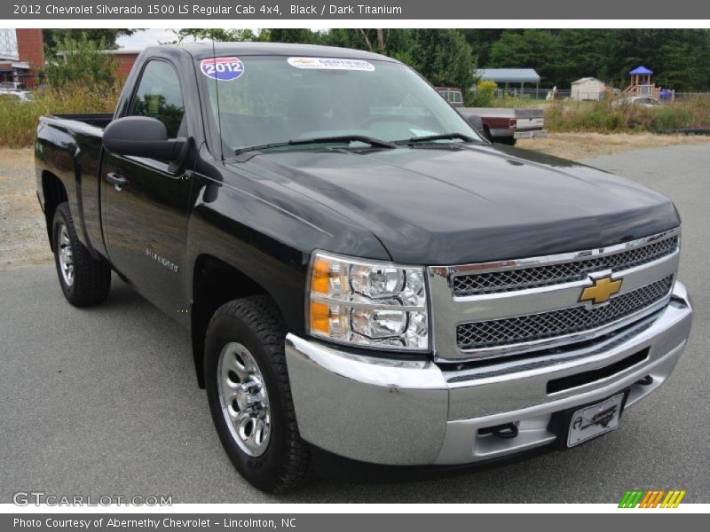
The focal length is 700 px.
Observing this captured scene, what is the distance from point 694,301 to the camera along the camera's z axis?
5523 mm

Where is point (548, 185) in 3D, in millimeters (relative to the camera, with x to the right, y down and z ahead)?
(825, -343, 2984)

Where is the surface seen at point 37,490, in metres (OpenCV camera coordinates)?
(-1.36, 0.97, 3.00)

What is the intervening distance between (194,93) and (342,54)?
1072mm

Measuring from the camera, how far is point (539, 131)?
68.9ft

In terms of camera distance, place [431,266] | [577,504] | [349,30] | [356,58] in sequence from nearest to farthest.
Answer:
[431,266] < [577,504] < [356,58] < [349,30]

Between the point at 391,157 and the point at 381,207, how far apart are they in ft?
2.82

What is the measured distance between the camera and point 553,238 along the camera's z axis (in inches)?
99.1

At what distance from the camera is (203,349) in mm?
3420

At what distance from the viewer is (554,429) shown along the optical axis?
259 centimetres

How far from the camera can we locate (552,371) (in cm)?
247

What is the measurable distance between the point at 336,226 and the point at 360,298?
280mm

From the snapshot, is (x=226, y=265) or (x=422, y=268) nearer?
(x=422, y=268)

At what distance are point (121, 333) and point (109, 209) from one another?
1066 millimetres

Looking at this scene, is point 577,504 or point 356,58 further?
point 356,58

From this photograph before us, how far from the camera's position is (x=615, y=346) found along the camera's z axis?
272cm

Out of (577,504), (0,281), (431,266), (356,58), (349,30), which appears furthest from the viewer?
(349,30)

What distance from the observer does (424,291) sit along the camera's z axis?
7.70 ft

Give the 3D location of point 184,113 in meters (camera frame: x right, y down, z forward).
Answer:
(-0.89, -0.80, 3.65)

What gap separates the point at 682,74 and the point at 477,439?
78.6 meters

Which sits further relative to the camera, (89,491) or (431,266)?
(89,491)

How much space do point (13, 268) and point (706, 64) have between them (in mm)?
79273

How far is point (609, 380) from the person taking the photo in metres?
2.67
